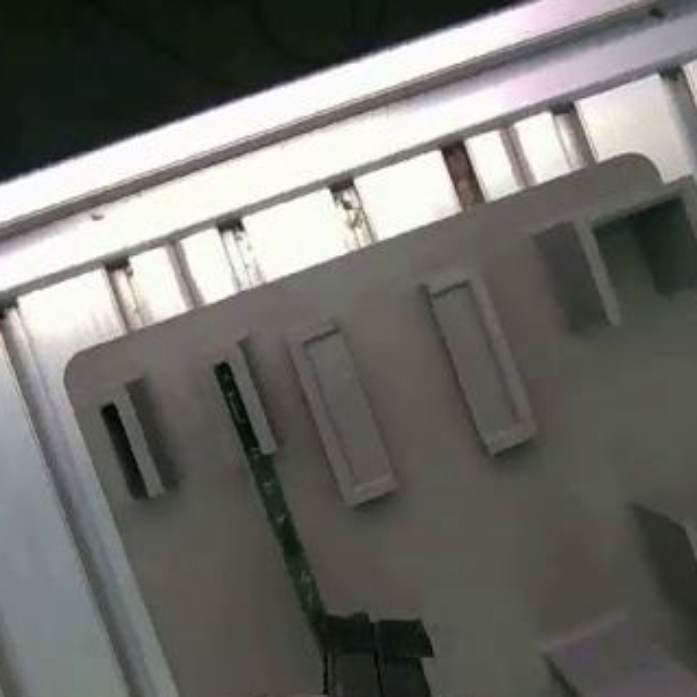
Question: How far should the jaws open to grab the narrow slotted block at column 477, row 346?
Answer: 1.8 centimeters

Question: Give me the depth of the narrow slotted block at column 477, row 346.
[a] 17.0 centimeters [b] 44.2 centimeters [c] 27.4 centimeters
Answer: c

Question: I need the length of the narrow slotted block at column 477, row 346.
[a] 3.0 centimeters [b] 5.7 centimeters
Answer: b

